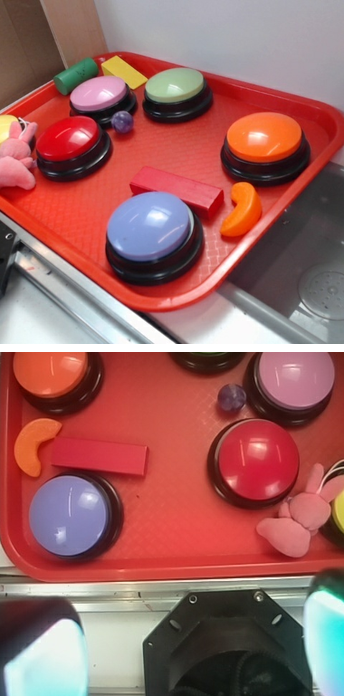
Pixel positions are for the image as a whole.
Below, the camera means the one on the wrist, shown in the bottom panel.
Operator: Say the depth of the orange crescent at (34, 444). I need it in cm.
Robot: About 28.1 centimetres.
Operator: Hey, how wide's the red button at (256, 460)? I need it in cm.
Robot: Just about 8.4 centimetres.
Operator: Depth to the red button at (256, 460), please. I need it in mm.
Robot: The depth is 266 millimetres.
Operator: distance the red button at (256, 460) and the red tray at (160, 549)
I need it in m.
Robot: About 0.124 metres.
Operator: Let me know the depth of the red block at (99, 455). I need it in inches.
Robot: The depth is 10.9 inches.
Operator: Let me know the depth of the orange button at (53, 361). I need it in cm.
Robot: Depth: 26.2 centimetres.
